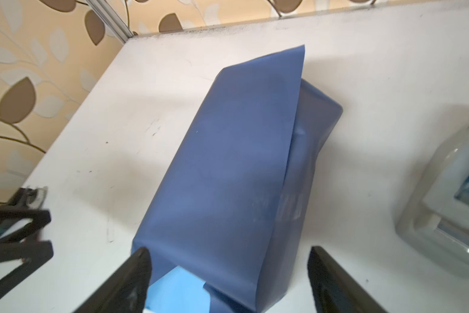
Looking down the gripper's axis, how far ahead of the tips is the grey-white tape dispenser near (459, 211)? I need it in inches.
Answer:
That'd be 2.1 in.
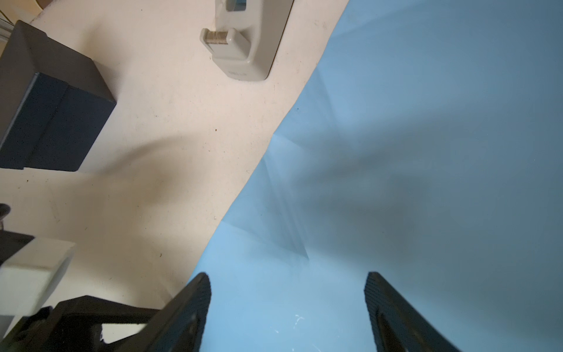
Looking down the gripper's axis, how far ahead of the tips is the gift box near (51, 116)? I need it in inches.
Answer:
That'd be 7.3 in.
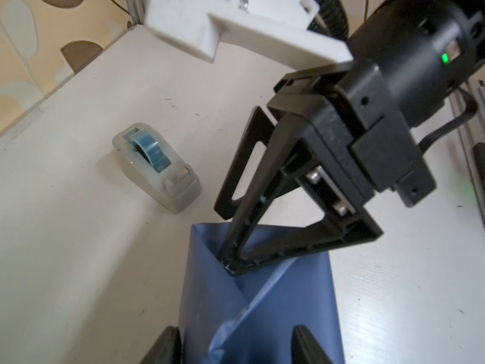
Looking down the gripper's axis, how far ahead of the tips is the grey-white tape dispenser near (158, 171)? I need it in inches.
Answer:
That'd be 8.3 in.
